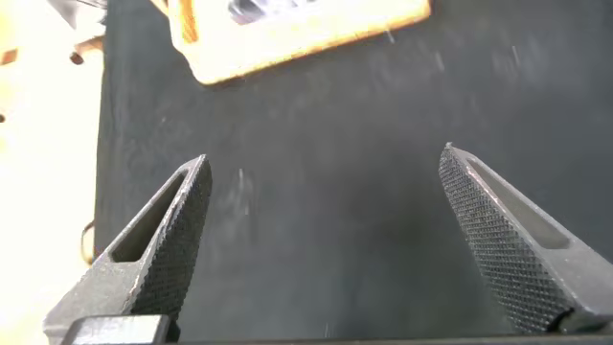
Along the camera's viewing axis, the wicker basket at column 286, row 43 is 47.5 cm out.
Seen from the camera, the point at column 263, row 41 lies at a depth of 46.2 cm.
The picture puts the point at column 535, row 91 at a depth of 40.2 cm.
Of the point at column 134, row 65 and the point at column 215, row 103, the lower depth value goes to the point at column 215, row 103.
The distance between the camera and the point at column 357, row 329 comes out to 31.5 cm.
